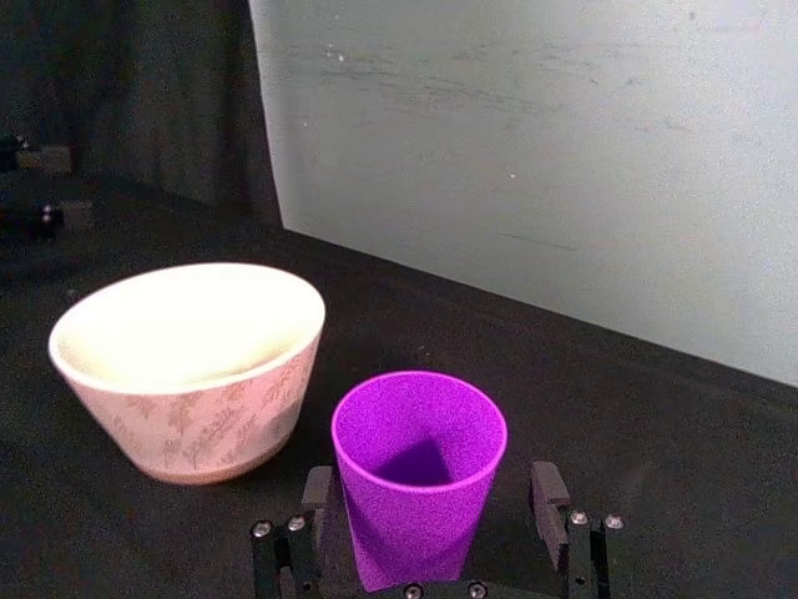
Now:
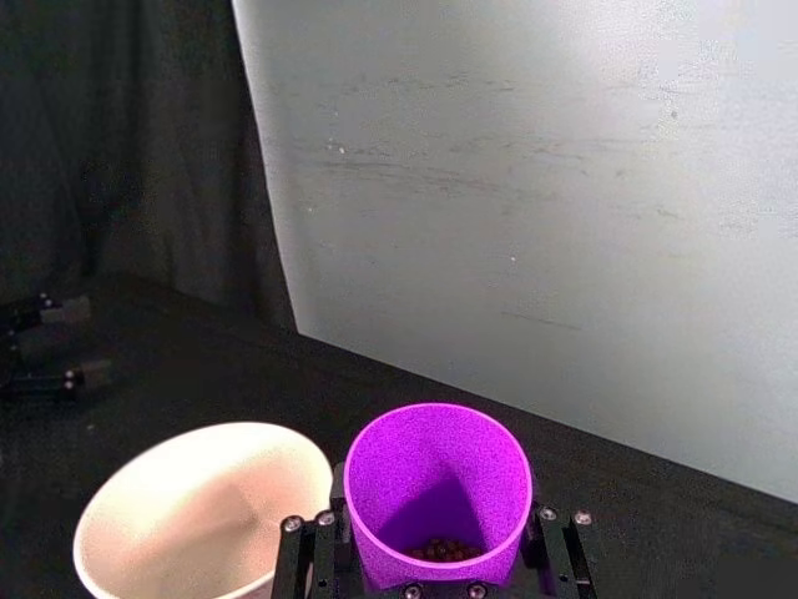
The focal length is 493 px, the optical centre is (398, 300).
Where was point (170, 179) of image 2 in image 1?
[158, 78]
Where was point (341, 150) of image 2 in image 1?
[340, 58]
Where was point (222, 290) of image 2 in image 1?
[210, 204]
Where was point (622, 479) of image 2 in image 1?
[618, 358]
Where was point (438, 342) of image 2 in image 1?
[430, 265]
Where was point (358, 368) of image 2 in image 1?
[351, 258]
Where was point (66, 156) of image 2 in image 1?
[45, 40]
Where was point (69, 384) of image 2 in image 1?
[47, 218]
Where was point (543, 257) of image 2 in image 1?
[543, 174]
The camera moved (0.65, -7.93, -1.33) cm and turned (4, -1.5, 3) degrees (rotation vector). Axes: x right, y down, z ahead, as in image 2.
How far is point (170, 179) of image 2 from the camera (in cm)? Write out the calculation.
In image 1: (158, 78)
Lens distortion: small
Without the rotation = (158, 78) rotated by (-4, 1.5, -3) degrees = (170, 132)
Shift in y = 132 - 179 = -47 px
Pixels from centre = 132 - 300 = -168 px
Depth = (focal length * move down - pixels from centre * move ahead) / shift = (493 * (-7.93) - (-168) * (-1.33)) / (-47) = (-3909.49 - 223.44) / (-47) = -4132.93 / (-47) = 87.9 cm
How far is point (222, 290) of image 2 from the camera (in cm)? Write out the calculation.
In image 1: (210, 204)
Lens distortion: small
Without the rotation = (210, 204) rotated by (-4, 1.5, -3) degrees = (223, 249)
Shift in y = 249 - 290 = -41 px
Pixels from centre = 249 - 300 = -51 px
Depth = (focal length * move down - pixels from centre * move ahead) / shift = (493 * (-7.93) - (-51) * (-1.33)) / (-41) = (-3909.49 - 67.83) / (-41) = -3977.32 / (-41) = 97.0 cm
